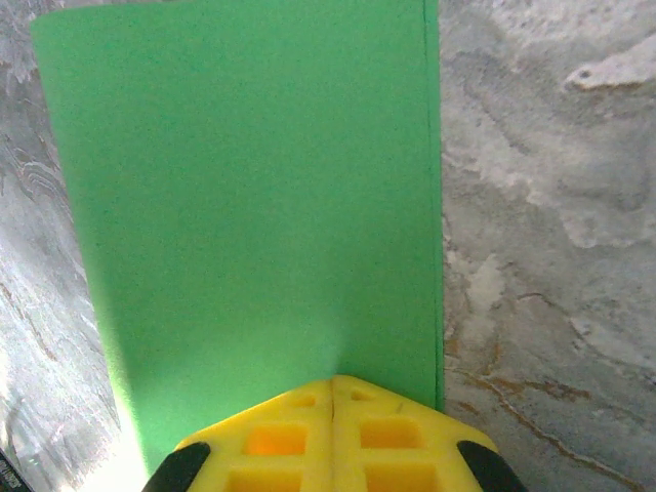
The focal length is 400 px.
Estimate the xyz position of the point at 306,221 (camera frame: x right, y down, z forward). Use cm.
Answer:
(-0.5, -0.5, 8.5)

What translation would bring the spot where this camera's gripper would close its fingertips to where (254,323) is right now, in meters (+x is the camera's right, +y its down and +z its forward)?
(-0.020, -0.016, 0.010)

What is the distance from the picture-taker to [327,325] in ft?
0.294

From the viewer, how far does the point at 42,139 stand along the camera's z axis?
6.15 inches

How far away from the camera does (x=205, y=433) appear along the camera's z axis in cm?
6.7

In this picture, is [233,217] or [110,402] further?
[110,402]

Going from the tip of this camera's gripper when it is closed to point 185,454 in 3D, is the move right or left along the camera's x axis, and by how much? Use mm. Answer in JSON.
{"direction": "left", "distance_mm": 23}

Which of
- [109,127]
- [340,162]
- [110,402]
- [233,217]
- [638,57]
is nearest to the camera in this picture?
[638,57]

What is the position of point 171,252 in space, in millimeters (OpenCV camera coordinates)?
(-47, 2, 119)

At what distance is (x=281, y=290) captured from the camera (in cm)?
9.5

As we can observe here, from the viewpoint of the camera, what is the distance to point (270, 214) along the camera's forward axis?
9.0 centimetres

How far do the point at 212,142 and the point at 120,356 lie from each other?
0.110 m

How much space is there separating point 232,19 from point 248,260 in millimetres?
53

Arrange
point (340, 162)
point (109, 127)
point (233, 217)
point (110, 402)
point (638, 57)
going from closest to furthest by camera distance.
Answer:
point (638, 57), point (340, 162), point (233, 217), point (109, 127), point (110, 402)

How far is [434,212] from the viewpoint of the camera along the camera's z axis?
7.0cm

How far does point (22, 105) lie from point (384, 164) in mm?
165

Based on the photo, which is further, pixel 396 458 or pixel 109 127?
pixel 109 127

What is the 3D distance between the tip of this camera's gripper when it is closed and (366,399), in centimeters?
1.6

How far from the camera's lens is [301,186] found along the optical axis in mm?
83

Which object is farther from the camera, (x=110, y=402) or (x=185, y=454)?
(x=110, y=402)

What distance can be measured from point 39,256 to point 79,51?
115 mm

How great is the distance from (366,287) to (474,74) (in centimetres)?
4.3

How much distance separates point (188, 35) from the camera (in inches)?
3.57

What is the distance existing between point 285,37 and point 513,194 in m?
0.051

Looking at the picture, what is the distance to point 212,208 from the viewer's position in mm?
101

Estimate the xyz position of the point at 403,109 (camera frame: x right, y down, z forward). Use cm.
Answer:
(1.3, -2.3, 6.8)

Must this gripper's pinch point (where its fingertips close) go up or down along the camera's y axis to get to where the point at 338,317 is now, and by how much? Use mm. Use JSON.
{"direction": "up", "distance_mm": 20}
